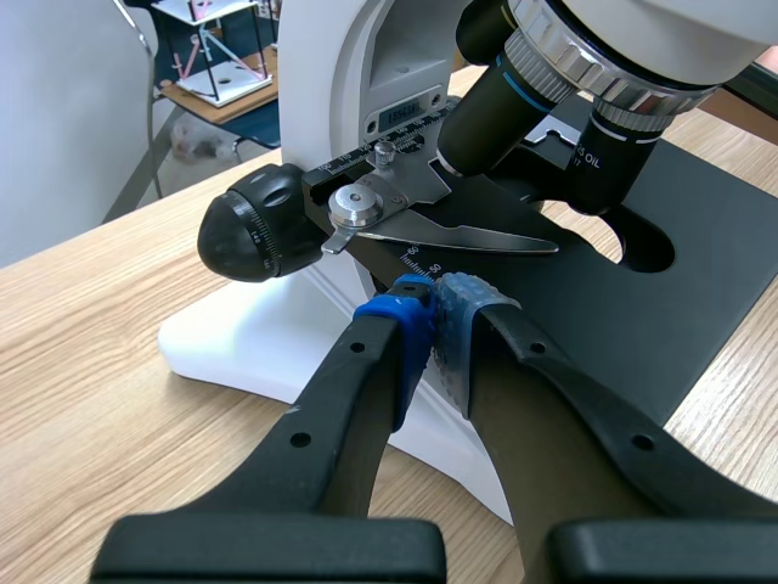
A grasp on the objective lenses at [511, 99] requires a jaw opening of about 0.8 inches.
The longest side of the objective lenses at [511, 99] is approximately 1.7 inches.
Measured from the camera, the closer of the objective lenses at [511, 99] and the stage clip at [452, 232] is the objective lenses.
